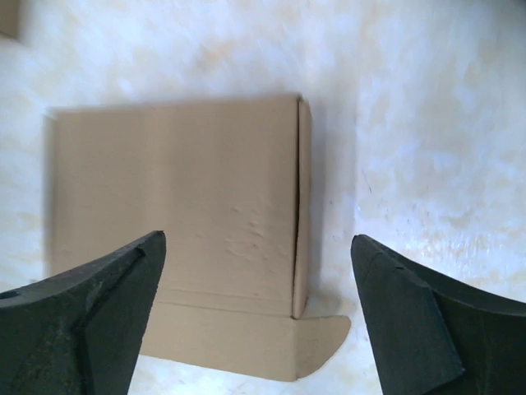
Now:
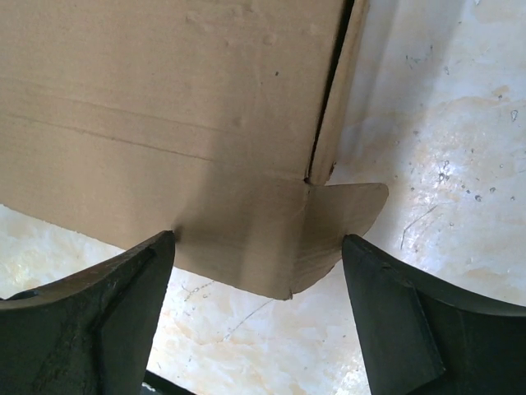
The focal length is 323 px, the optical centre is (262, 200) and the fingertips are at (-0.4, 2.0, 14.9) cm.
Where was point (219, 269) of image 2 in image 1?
[248, 366]
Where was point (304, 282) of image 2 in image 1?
[304, 371]
